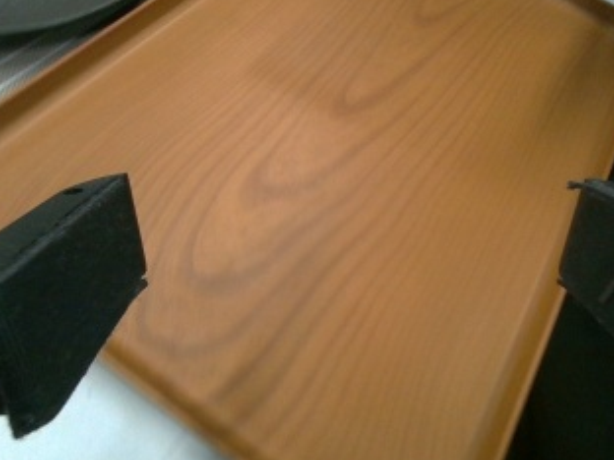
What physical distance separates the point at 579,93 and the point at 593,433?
20.7 cm

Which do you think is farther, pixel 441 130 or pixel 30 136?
pixel 441 130

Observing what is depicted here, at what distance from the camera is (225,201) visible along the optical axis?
0.673 feet

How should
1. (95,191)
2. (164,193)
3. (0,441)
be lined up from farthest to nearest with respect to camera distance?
1. (164,193)
2. (0,441)
3. (95,191)

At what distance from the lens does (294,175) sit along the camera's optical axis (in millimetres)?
216

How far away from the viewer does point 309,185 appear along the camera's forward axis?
21.5 centimetres

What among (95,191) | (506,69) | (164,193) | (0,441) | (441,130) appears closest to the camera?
(95,191)

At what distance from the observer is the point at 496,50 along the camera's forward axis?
0.278 meters

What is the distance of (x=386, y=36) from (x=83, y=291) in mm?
253

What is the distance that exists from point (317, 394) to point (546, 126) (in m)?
0.209

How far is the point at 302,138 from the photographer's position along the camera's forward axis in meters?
0.226

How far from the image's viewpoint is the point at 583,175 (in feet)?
0.794

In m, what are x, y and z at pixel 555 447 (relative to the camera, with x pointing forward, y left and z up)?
(0.183, -0.110, -0.096)

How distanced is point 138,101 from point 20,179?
0.067 m

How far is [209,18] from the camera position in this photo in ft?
0.836

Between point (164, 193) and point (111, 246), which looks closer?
point (111, 246)

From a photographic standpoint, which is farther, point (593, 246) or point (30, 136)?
point (30, 136)

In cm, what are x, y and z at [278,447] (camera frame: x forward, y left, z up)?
(16.3, 1.1, -8.3)

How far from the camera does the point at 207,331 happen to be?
0.585ft

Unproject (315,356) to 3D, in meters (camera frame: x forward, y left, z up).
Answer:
(0.179, -0.004, -0.053)

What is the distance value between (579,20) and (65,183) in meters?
0.354

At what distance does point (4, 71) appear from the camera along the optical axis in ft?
0.739

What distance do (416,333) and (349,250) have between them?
0.158 ft
